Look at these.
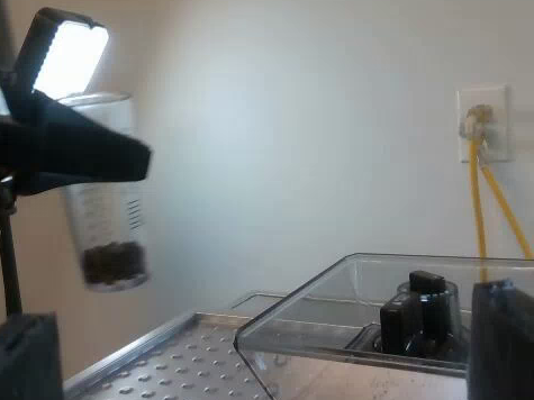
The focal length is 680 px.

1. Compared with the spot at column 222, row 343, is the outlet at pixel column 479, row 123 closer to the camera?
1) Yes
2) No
2)
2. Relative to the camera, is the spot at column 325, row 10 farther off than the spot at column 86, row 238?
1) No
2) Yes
2)
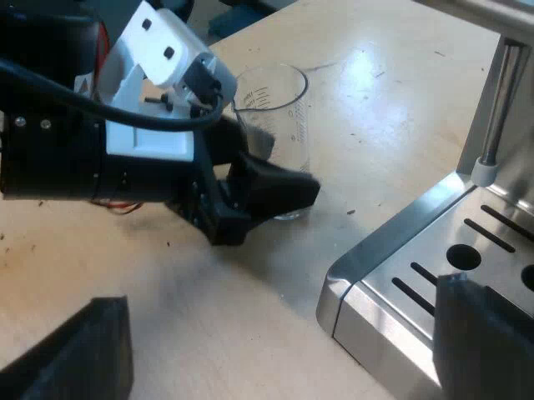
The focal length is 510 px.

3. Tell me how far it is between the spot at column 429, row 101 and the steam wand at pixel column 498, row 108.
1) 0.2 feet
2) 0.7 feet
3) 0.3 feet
2)
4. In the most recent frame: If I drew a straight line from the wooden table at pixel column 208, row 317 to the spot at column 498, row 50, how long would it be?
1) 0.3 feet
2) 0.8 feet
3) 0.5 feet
2)
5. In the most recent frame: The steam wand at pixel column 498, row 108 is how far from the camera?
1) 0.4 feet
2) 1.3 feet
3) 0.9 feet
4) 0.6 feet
3)
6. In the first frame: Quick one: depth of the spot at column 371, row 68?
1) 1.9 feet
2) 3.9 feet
2)
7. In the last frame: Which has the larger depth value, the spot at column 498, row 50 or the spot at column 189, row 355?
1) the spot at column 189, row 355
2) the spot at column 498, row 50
1)
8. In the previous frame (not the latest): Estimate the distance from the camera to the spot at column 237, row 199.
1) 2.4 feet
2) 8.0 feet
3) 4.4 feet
3)
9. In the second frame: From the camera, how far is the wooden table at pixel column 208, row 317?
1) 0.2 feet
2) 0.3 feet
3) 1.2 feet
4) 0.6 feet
3)
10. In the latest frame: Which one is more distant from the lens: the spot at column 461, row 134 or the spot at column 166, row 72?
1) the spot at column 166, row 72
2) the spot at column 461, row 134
2)
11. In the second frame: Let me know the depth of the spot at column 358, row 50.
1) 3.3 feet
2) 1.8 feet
2)
